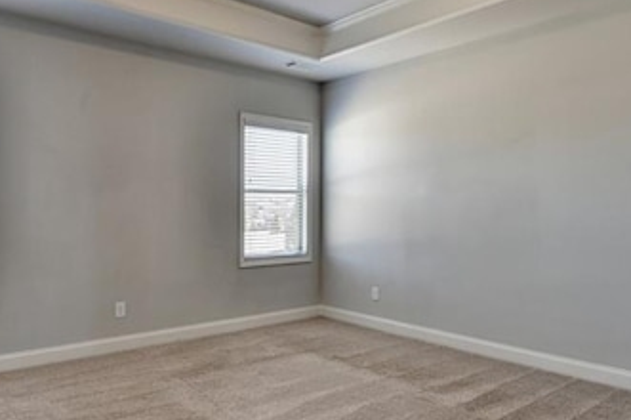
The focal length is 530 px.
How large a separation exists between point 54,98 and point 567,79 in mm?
3900

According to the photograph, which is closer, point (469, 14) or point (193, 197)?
point (469, 14)

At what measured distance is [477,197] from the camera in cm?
455

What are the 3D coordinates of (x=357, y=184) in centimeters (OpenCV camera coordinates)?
(44, -27, 559)

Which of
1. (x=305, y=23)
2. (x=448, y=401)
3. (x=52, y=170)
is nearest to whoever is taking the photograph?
(x=448, y=401)

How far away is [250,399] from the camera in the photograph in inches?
132

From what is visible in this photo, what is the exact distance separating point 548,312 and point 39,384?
12.2ft

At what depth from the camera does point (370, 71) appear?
5.42m

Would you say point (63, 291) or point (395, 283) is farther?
point (395, 283)

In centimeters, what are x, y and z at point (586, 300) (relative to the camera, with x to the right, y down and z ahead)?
(196, 66, 388)

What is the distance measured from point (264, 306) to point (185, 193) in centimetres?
144

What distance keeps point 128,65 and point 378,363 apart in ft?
10.5

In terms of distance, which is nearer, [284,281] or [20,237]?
[20,237]

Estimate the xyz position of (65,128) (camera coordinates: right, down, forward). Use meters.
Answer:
(-1.97, -0.64, 4.14)

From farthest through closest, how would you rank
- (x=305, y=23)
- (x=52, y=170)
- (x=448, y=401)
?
(x=305, y=23)
(x=52, y=170)
(x=448, y=401)

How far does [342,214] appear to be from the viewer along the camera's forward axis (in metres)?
5.75

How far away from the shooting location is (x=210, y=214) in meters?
5.05

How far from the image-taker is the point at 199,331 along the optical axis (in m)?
4.90

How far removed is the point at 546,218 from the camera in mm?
4115

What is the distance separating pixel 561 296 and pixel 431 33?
2275mm

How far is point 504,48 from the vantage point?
435cm

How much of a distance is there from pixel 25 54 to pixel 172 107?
4.04 ft

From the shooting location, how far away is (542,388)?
3.64m
